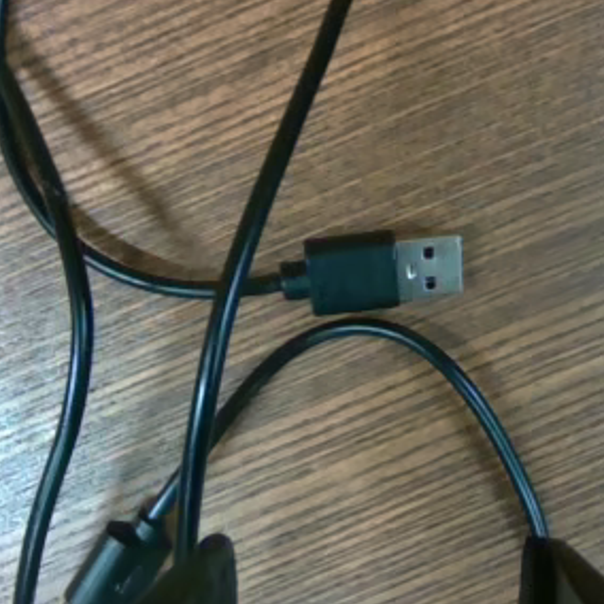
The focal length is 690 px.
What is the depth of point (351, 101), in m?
0.138
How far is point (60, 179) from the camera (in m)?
0.137
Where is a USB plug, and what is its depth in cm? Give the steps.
Location: (364, 273)
Endpoints: (284, 281), (460, 261)
Size in the image = √((460 - 284)² + (281 - 261)²) = 177 px
Real size ≈ 3.4 cm
Depth = focal length · real size / size in the image = 690 · 3.4 / 177 = 13.3 cm
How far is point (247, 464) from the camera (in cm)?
13.9
